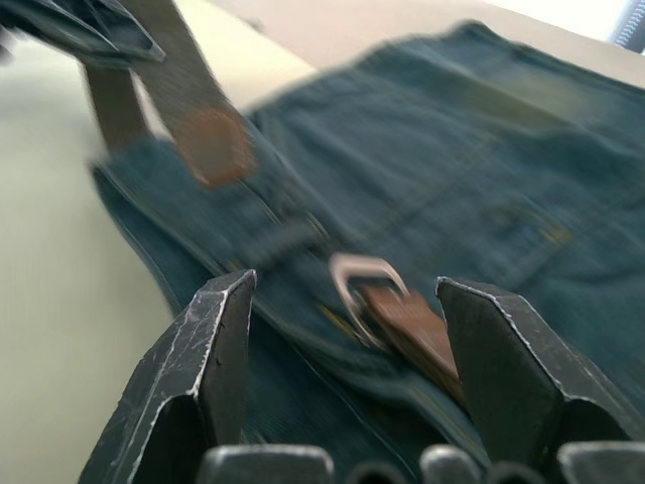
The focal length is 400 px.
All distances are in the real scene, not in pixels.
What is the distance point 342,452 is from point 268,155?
6.80 inches

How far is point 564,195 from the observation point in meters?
0.25

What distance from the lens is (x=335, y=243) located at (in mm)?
203

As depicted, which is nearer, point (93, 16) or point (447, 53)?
point (93, 16)

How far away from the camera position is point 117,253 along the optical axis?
0.653 ft

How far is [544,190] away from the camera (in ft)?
0.83

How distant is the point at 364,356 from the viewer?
15.9cm

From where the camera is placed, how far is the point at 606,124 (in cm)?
32.0

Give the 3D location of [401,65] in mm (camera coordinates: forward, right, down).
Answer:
(383, 79, -175)

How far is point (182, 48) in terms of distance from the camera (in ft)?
0.62

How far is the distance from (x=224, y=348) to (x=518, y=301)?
0.184 feet

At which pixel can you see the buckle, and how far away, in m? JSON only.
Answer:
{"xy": [365, 283], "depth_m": 0.179}

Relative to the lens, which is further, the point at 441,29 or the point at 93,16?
the point at 441,29

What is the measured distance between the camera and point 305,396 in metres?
0.15

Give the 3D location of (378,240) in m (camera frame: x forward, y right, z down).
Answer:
(0.211, 0.031, -0.002)

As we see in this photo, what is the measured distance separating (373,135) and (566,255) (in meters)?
0.15

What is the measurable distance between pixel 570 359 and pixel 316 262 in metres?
0.13

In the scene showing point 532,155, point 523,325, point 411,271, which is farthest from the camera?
point 532,155
